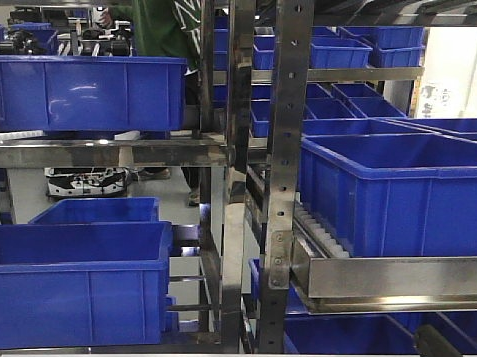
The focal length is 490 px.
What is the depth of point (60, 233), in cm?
122.1
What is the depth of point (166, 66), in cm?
117.7
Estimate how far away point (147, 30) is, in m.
3.085
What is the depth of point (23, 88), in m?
1.185
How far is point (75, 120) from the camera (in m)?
1.184
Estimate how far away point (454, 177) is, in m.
0.773
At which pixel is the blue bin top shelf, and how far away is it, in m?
(29, 92), 1.193 m
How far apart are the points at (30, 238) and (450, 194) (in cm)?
94.9
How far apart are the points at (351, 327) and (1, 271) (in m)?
1.002
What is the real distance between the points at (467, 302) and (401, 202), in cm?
23.6
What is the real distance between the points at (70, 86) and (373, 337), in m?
1.095
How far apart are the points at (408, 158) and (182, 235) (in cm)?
77.3
